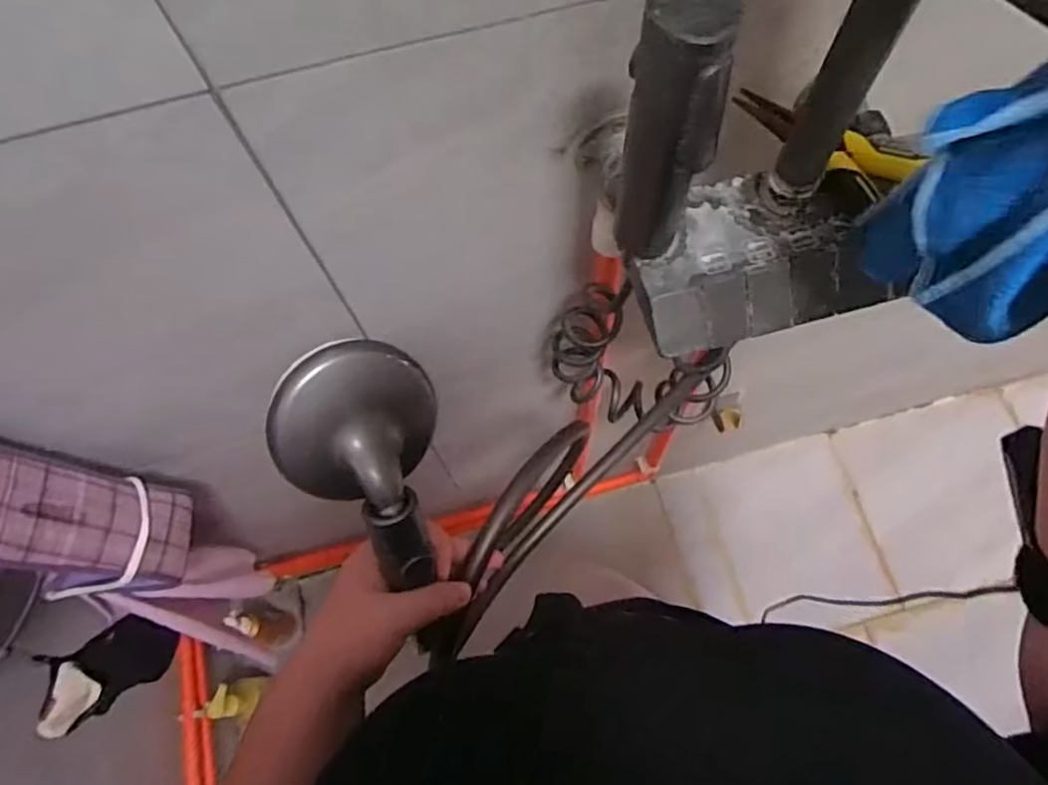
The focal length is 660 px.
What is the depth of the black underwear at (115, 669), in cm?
71.2
